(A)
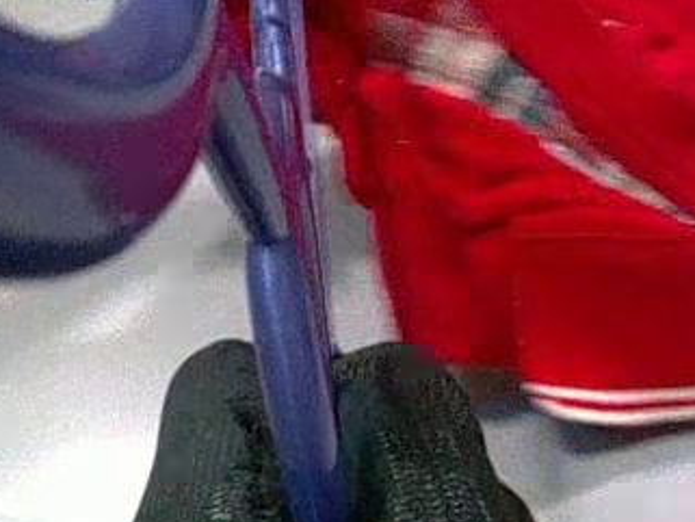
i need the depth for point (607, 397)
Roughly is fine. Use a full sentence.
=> In camera coordinates, point (607, 397) has a depth of 9 in.
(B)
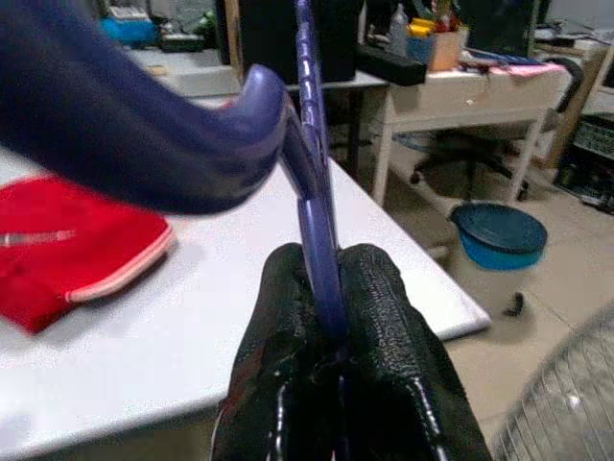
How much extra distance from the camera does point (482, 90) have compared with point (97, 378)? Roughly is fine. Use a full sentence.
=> The additional distance from the camera to point (482, 90), beyond point (97, 378), is 30 in.
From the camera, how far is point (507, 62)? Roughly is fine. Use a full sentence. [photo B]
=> Seen from the camera, point (507, 62) lies at a depth of 42 in.
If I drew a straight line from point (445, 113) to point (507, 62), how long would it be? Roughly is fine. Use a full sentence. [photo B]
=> The distance of point (445, 113) from point (507, 62) is about 10 in.
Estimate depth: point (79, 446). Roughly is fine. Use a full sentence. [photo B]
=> In camera coordinates, point (79, 446) has a depth of 8 in.
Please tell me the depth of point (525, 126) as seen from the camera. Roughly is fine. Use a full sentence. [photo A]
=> The image puts point (525, 126) at a depth of 10 in.
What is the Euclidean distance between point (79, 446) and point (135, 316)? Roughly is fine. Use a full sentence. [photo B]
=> The straight-line distance between point (79, 446) and point (135, 316) is 3 in.
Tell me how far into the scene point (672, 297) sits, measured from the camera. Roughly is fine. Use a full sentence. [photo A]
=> Point (672, 297) lies at roughly 9 in from the camera.
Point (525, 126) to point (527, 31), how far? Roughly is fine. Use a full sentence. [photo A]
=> Point (527, 31) lies at a distance from point (525, 126) of about 1 in.
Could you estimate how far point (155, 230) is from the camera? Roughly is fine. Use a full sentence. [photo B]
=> Relative to the camera, point (155, 230) sits at a depth of 13 in.
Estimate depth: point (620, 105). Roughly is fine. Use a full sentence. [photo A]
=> The image puts point (620, 105) at a depth of 10 in.
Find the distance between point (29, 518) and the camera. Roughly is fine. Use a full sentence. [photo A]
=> Seen from the camera, point (29, 518) lies at a depth of 10 in.
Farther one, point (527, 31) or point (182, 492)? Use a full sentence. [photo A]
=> As for point (527, 31) and point (182, 492), the farther away is point (527, 31).
